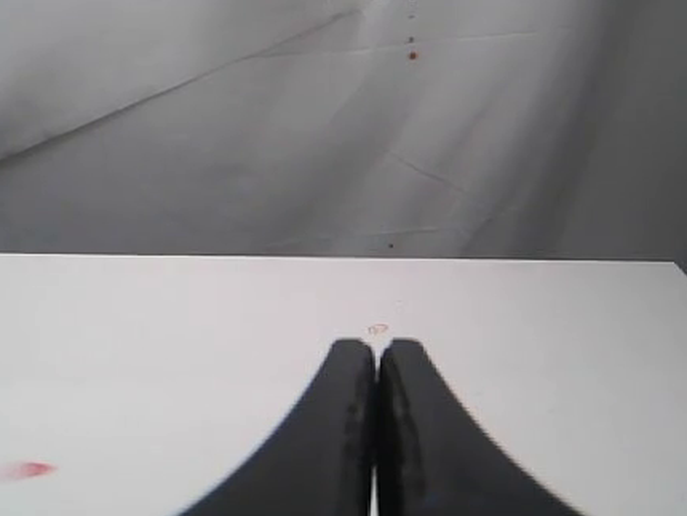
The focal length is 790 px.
Question: Which is the more distant of pixel (x=267, y=414) and pixel (x=638, y=302)?
A. pixel (x=638, y=302) B. pixel (x=267, y=414)
Answer: A

Question: Could you estimate how far pixel (x=58, y=2) is from the camera?
A. 153.6 centimetres B. 88.3 centimetres C. 267.1 centimetres D. 464.5 centimetres
Answer: B

Question: Pixel (x=326, y=272) and the worktop at (x=98, y=347): which one is nearer to the camera?
A. the worktop at (x=98, y=347) B. pixel (x=326, y=272)
Answer: A

Question: Please tell me the depth of pixel (x=318, y=467) as seen from the camera.
A. 17.6 centimetres B. 8.0 centimetres
Answer: B

Question: depth from camera for pixel (x=464, y=312)
A. 160.5 centimetres B. 63.5 centimetres C. 100.9 centimetres
Answer: B

Question: Estimate the camera's range to pixel (x=494, y=448).
A. 5.5 centimetres B. 13.3 centimetres C. 8.6 centimetres
Answer: C

Question: Can you estimate how far pixel (x=318, y=467) is from pixel (x=494, y=448)?
A. 2.0 centimetres B. 3.4 centimetres
Answer: A

